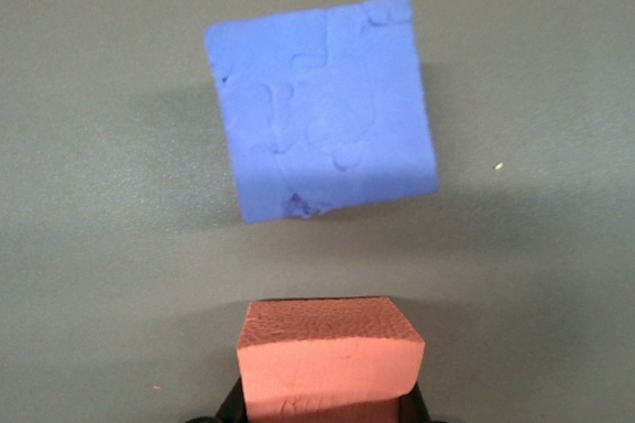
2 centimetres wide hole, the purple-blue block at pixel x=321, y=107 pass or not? no
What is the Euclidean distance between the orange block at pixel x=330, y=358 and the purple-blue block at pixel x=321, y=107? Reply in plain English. Close to 7.6 centimetres.
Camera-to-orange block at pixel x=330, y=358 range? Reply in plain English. It's 13.2 centimetres away.
